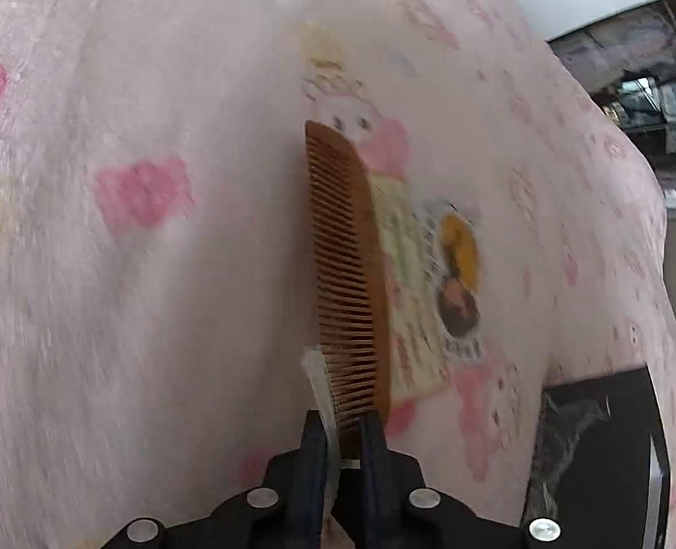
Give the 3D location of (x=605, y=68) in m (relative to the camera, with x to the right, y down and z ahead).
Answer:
(1.198, -0.988, 1.283)

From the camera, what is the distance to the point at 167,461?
0.279 feet

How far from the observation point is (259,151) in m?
0.131

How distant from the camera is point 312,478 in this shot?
0.266 feet

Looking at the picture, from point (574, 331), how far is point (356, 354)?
0.353m

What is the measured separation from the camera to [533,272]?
292 mm

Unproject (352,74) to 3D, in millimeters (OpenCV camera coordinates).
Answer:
(8, -107, 188)

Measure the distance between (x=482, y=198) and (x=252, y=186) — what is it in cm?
18.1

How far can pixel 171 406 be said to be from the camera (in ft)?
0.296

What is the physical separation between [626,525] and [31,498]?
1.012 feet

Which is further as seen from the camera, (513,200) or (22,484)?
(513,200)

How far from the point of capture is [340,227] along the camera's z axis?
0.453 ft

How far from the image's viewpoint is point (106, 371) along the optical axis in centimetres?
8.1

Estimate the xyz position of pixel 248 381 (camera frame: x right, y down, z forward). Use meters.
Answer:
(-0.026, 0.031, 0.109)

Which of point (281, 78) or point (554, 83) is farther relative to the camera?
point (554, 83)

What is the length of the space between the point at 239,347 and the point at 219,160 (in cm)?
5.9

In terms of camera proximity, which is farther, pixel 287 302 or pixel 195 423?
pixel 287 302

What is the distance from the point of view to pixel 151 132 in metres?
0.102

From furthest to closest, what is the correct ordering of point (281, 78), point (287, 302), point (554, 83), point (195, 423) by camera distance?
point (554, 83), point (281, 78), point (287, 302), point (195, 423)

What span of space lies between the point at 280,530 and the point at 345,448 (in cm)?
4.6

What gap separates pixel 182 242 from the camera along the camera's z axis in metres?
0.103

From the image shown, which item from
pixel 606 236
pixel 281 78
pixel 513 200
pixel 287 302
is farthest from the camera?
pixel 606 236

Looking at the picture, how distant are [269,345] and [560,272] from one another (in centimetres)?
36.4
